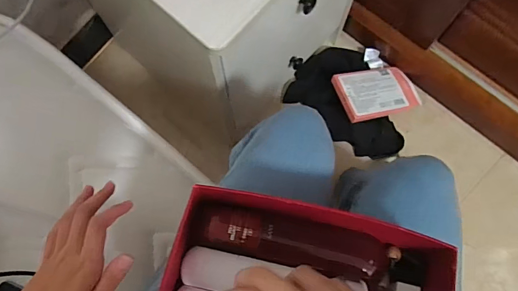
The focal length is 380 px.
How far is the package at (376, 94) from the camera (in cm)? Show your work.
Edges: (339, 100), (412, 84)
Physical size ≈ 17.5 cm
Size in pixels = √((412 − 339)² + (100 − 84)²) = 75 px
Depth = focal length × physical size ÷ size in pixels = 380 × 17.5 ÷ 75 = 88.7 cm
